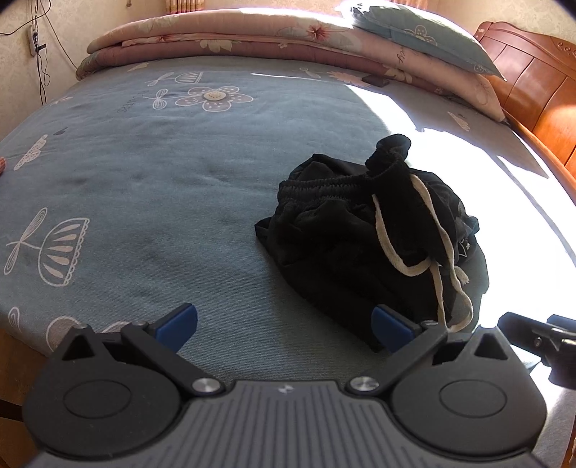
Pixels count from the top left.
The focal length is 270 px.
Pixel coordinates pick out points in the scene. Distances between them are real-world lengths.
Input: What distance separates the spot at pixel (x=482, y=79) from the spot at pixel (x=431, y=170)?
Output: 835 millimeters
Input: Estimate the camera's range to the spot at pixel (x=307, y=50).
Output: 804 millimeters
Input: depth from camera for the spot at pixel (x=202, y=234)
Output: 293 millimeters
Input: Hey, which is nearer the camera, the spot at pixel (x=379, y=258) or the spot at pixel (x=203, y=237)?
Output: The spot at pixel (x=379, y=258)
